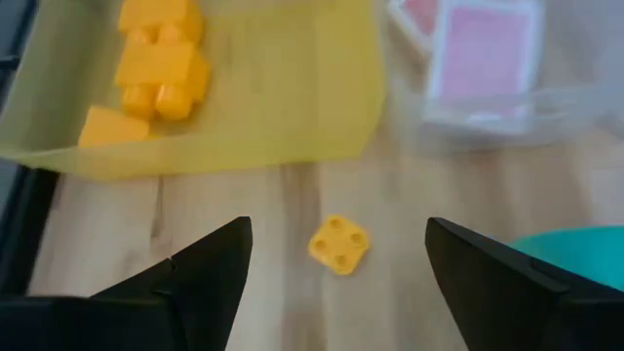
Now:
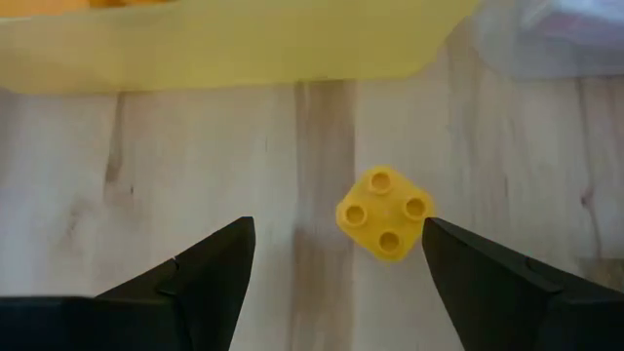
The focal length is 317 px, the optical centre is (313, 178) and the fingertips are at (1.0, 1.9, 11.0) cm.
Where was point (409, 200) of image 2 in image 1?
[352, 234]
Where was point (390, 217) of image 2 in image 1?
[341, 245]
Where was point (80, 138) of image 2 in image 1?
[132, 208]
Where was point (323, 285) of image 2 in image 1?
[302, 296]
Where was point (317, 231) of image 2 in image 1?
[297, 260]
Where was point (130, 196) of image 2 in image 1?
[169, 246]
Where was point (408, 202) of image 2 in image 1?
[352, 236]
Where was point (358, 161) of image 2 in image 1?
[323, 213]
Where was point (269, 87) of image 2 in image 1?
[262, 167]
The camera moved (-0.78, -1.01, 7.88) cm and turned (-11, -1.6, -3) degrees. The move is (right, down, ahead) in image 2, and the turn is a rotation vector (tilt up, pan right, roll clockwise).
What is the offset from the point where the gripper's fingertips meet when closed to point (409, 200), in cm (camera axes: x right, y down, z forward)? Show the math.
Match in image 1: (352, 234)
Lens distortion: small
Corrected for the turn = (352, 234) rotated by (11, 1.6, 3) degrees = (359, 175)
Parallax in x = 359 - 409 = -50 px
Pixels from centre = 359 - 313 = 46 px
Depth = (focal length · move right - pixels from centre · move ahead) / parallax = (317 · (-0.78) - 46 · 7.88) / (-50) = (-247.26 - 362.48) / (-50) = -609.74 / (-50) = 12.2 cm
Right of the camera = (x - centre x) · depth / focal length = (409 - 313) · 12.2 / 317 = 3.7 cm
Down from the camera = (y - centre y) · depth / focal length = (200 - 178) · 12.2 / 317 = 0.8 cm
From the fingertips = (right, down, depth) - fingertips = (3.7, 0.8, 12.2) - (1.0, 1.9, 11.0) = (2.7, -1.1, 1.2) cm
Between the fingers? no
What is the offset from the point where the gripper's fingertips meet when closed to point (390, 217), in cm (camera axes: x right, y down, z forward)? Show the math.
Match in image 1: (341, 245)
Lens distortion: small
Corrected for the turn = (341, 245) rotated by (11, 1.6, 3) degrees = (347, 185)
Parallax in x = 347 - 390 = -43 px
Pixels from centre = 347 - 313 = 34 px
Depth = (focal length · move right - pixels from centre · move ahead) / parallax = (317 · (-0.78) - 34 · 7.88) / (-43) = (-247.26 - 267.92) / (-43) = -515.18 / (-43) = 12.0 cm
Right of the camera = (x - centre x) · depth / focal length = (390 - 313) · 12.0 / 317 = 2.9 cm
Down from the camera = (y - centre y) · depth / focal length = (217 - 178) · 12.0 / 317 = 1.5 cm
From the fingertips = (right, down, depth) - fingertips = (2.9, 1.5, 12.0) - (1.0, 1.9, 11.0) = (1.9, -0.4, 1.0) cm
Between the fingers? maybe
